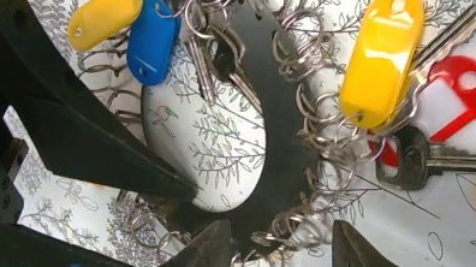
(1) How far are the tips of the gripper jaws from the blue plastic tag at x=154, y=33?
A. 121 millimetres
B. 64 millimetres
Solution: A
(2) Operator check: the bare silver key at x=423, y=159 left or right of TCP?
A. left
B. right
Solution: B
(3) Forward gap along the approach axis between gripper tips and the bare silver key at x=423, y=159?
A. 3 millimetres
B. 27 millimetres
C. 12 millimetres
D. 6 millimetres
Solution: B
